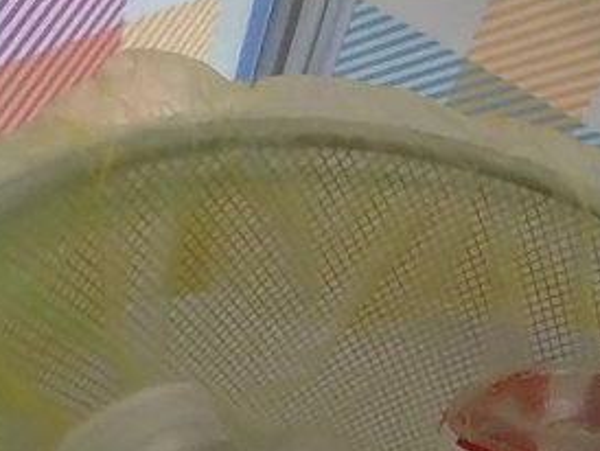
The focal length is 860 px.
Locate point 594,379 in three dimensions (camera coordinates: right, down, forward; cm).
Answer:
(9.1, 4.7, 25.9)

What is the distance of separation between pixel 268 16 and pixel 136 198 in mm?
409

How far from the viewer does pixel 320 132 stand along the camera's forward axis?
23.6 cm

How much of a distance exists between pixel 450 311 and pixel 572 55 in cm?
32.6

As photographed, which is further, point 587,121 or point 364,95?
point 587,121

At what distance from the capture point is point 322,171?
242mm

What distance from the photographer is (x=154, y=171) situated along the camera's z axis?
0.723ft

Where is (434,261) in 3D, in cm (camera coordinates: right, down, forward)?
(4.0, 1.1, 25.2)

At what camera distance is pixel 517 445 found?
225 millimetres

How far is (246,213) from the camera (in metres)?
0.241

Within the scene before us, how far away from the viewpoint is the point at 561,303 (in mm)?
258

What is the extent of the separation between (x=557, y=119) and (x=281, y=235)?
1.175 ft

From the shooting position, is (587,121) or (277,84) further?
(587,121)

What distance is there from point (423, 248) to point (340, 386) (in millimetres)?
63

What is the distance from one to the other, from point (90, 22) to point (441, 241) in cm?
27.6

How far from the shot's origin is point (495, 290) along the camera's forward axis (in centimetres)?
25.7

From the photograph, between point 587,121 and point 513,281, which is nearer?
point 513,281

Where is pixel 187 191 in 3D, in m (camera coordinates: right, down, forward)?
(-0.029, -0.009, 0.228)

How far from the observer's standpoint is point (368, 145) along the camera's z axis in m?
0.239

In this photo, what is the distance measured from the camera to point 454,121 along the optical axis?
0.795ft

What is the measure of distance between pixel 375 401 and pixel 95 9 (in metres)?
0.269
